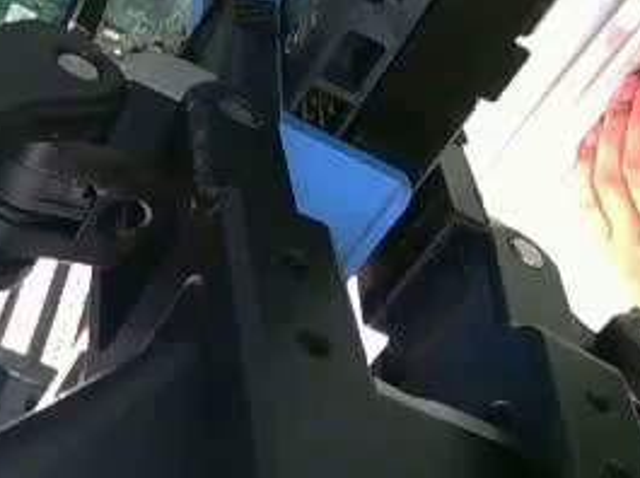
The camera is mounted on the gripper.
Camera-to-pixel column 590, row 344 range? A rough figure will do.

Close to 12 centimeters.

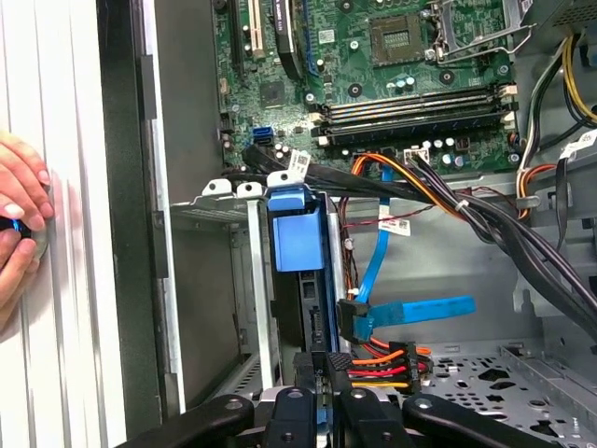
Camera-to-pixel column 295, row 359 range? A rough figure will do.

Close to 16 centimeters.

